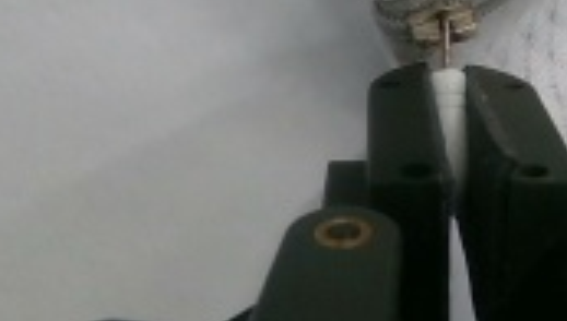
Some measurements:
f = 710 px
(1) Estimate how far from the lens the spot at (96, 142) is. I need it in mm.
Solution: The camera is 112 millimetres from the spot at (96, 142).
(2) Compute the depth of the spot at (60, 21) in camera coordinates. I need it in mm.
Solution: Estimated at 115 millimetres.
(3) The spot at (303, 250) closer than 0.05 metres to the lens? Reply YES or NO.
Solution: NO
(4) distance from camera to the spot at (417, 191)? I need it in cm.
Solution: The spot at (417, 191) sits about 8.3 centimetres away.
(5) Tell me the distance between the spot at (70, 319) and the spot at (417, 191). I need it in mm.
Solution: approx 55 millimetres
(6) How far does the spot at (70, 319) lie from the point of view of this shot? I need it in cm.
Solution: 10.7 centimetres.
